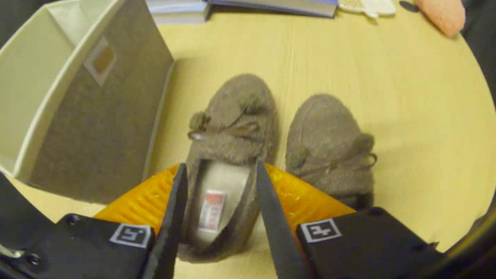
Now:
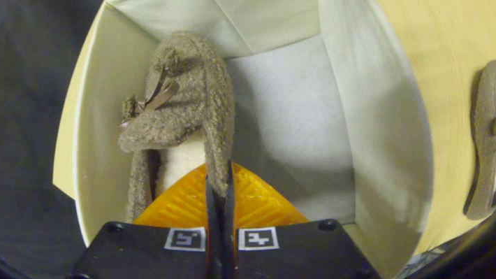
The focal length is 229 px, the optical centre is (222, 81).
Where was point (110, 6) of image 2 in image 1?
[46, 8]
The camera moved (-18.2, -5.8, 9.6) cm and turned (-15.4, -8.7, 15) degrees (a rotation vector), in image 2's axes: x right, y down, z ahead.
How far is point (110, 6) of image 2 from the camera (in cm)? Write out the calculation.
In image 1: (46, 8)
Lens distortion: too large to triangulate
Estimated depth ≈ 17.9 cm
